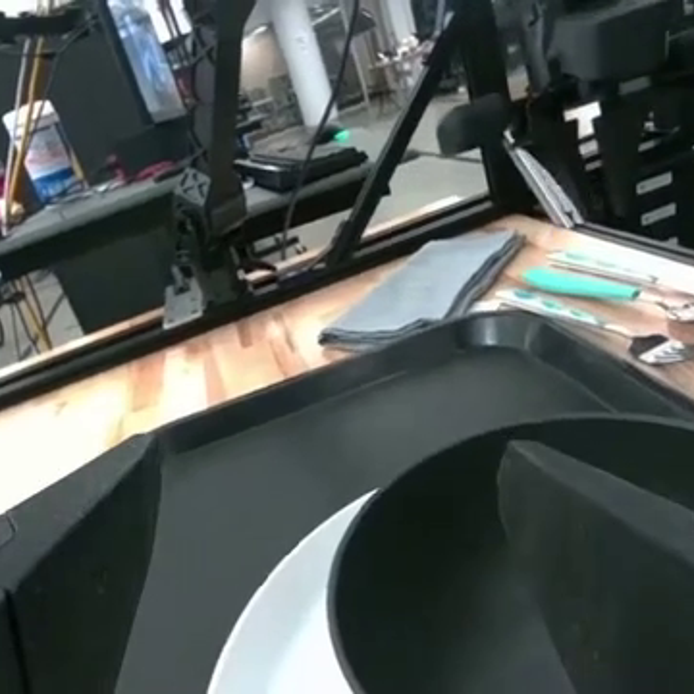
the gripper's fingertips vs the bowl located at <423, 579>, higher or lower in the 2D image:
Higher.
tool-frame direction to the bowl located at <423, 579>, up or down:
Down.
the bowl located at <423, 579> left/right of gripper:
Right.
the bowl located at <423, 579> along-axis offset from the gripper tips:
102 millimeters.
